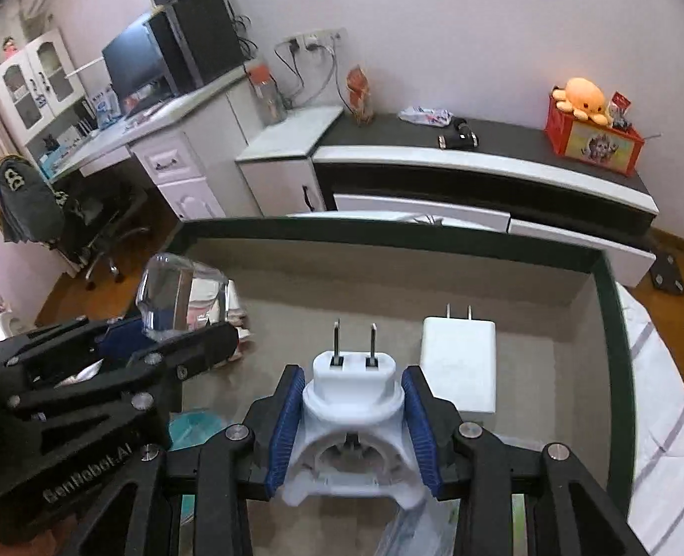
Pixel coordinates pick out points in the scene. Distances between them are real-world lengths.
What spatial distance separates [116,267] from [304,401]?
6.209ft

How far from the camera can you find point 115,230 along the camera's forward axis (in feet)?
4.93

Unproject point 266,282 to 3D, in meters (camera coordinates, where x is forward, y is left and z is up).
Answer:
(0.219, 0.055, -0.003)

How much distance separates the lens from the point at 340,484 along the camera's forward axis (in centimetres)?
9.4

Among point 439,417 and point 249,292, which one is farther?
point 249,292

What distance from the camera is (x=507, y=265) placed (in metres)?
0.15

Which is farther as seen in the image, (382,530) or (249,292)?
(249,292)

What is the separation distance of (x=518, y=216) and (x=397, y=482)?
0.96 metres

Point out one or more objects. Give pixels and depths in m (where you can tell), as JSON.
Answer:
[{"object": "white charger", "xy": [459, 360], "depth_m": 0.137}, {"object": "bottle", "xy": [183, 296], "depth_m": 0.137}, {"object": "box", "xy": [616, 355]}, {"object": "white plug adapter", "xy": [354, 395], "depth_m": 0.097}, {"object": "packet", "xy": [422, 555], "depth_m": 0.079}]

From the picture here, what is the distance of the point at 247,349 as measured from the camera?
0.19m

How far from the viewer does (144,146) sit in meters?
0.84

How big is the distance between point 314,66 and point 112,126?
1.19 meters

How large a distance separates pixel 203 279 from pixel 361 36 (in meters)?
1.14

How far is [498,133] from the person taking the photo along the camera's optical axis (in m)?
0.88

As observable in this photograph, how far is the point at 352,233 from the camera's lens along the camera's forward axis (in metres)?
0.17

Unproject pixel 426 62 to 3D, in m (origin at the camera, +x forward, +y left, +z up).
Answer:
(0.872, -0.291, 0.780)

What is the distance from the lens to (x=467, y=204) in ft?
2.95

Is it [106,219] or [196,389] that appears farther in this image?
[106,219]
